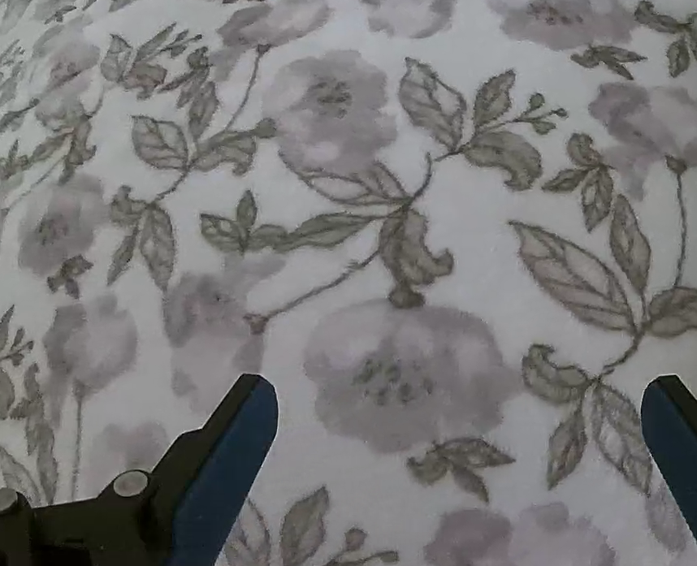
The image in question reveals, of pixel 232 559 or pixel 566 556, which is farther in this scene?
pixel 232 559

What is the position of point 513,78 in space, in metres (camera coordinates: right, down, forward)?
(0.073, -0.094, 0.207)

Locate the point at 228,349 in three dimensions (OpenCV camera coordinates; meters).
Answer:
(-0.049, 0.027, 0.199)

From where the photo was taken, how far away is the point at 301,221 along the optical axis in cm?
20.9

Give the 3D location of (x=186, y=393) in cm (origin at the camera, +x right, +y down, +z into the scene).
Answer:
(-6.9, 4.6, 19.7)

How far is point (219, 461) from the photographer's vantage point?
8.8 centimetres

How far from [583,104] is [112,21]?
0.299m

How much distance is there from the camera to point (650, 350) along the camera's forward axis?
15.9 centimetres

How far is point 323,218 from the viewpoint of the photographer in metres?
0.207

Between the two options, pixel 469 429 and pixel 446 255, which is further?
pixel 446 255

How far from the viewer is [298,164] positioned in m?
0.218

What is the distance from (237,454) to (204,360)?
11.1 centimetres

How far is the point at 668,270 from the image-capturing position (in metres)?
0.165

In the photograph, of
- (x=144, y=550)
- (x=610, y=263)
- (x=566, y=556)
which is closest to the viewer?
(x=144, y=550)

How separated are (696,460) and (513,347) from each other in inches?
4.00

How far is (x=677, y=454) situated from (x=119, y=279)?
229mm

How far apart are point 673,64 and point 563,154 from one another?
0.085 m

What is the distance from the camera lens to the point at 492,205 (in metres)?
0.190

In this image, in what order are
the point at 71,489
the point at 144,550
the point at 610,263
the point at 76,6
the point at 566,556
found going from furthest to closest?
the point at 76,6 > the point at 71,489 > the point at 610,263 > the point at 566,556 > the point at 144,550

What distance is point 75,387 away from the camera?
21.2 cm

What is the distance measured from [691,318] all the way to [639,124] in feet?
0.297

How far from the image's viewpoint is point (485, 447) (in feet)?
0.540

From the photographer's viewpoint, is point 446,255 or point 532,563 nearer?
point 532,563
